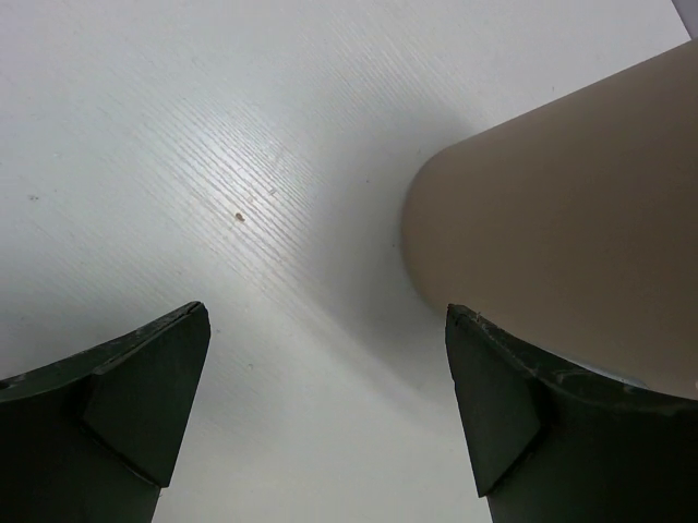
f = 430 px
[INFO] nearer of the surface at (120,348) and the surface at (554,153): the surface at (120,348)
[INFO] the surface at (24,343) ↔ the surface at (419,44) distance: 34.5 cm
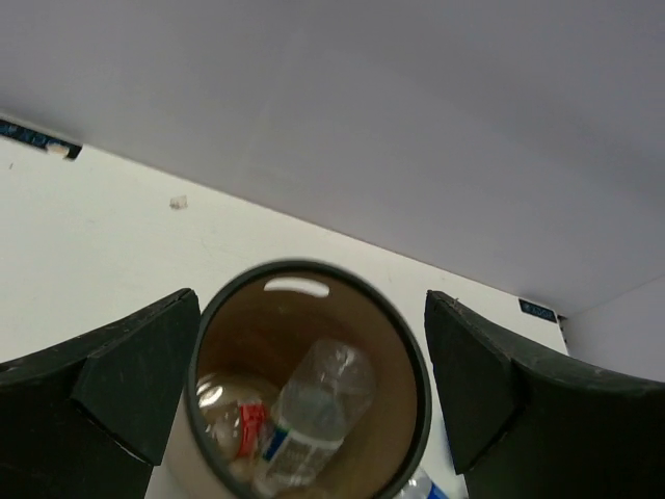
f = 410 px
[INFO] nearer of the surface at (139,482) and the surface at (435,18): the surface at (139,482)
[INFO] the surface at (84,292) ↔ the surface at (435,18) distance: 51.7 cm
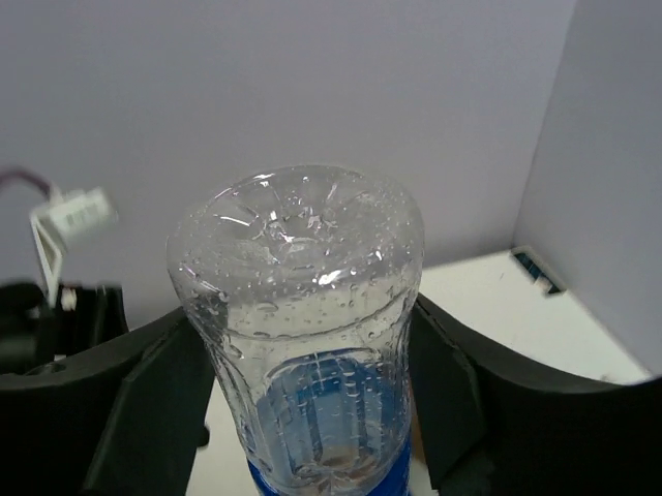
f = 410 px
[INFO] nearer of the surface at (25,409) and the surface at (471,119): the surface at (25,409)
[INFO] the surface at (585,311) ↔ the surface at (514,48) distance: 38.6 cm
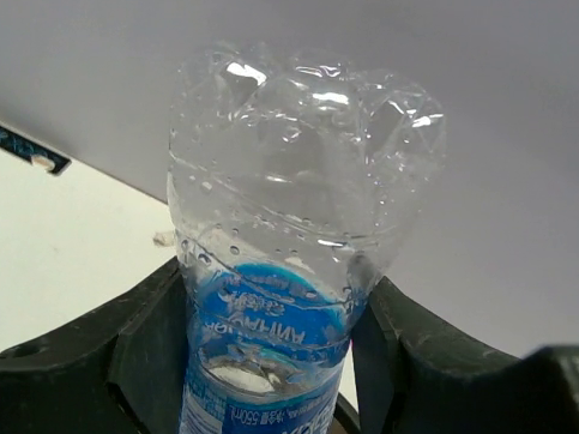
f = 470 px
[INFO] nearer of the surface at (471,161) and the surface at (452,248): the surface at (471,161)
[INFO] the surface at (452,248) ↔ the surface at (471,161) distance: 12.3 cm
